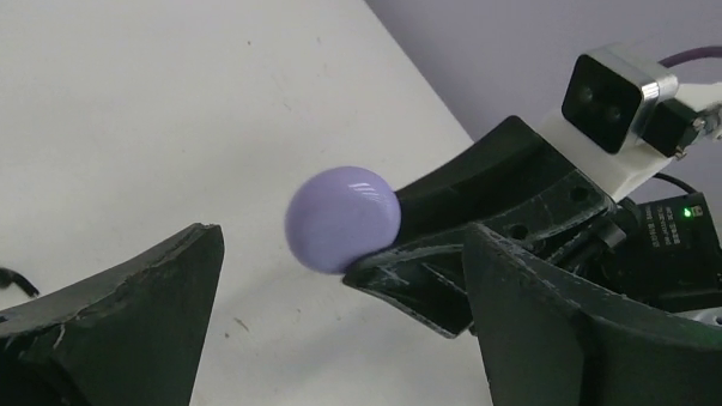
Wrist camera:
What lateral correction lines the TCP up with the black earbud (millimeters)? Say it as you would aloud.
left: two hundred twenty-nine millimetres
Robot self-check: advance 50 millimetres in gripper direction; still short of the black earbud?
yes
